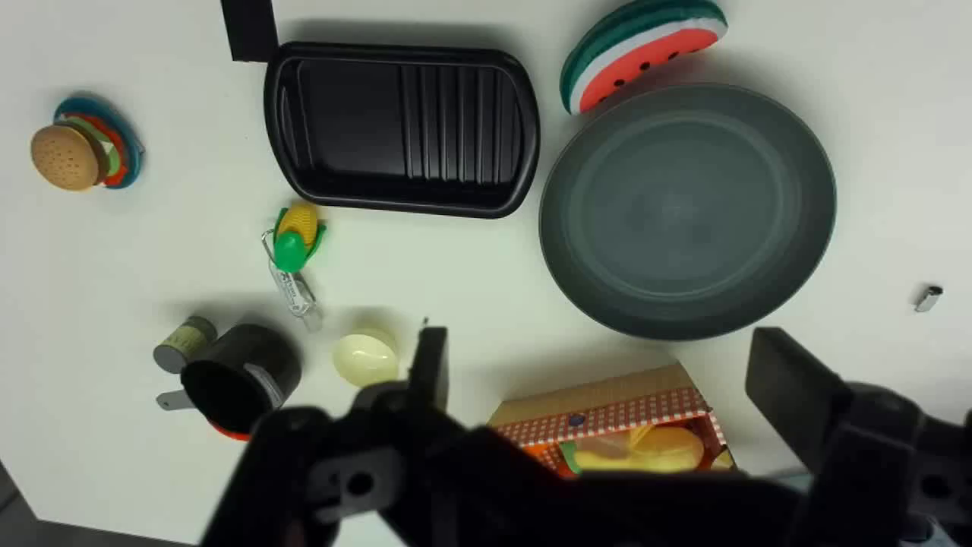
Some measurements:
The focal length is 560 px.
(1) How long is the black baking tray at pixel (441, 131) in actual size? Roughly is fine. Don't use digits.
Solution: two hundred fifty-six millimetres
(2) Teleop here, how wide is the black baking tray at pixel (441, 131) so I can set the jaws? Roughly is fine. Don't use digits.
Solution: one hundred fifty millimetres
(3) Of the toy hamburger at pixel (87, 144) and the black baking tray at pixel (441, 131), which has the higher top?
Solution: the toy hamburger
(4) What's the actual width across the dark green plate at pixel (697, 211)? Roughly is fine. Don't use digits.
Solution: two hundred forty-nine millimetres
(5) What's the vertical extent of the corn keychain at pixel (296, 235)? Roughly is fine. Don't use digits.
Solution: forty-three millimetres
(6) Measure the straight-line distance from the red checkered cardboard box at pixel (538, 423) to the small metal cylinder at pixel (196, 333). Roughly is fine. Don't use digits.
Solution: four hundred twenty-eight millimetres
